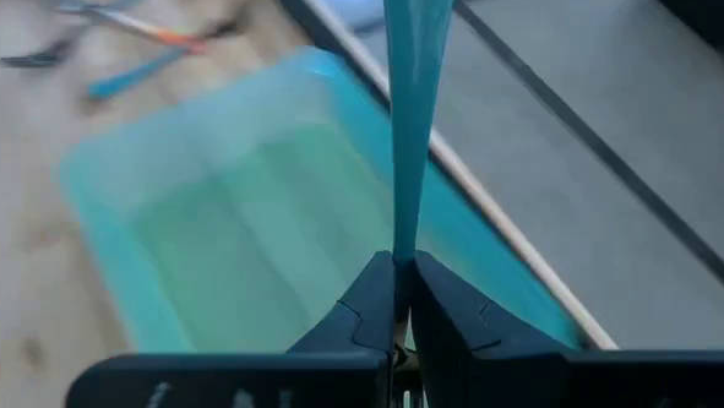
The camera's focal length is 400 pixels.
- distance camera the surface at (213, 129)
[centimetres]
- 28.2 cm
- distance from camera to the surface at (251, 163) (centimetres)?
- 31.6 cm
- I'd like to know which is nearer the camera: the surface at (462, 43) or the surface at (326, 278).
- the surface at (326, 278)
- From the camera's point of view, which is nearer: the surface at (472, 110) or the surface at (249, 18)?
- the surface at (249, 18)
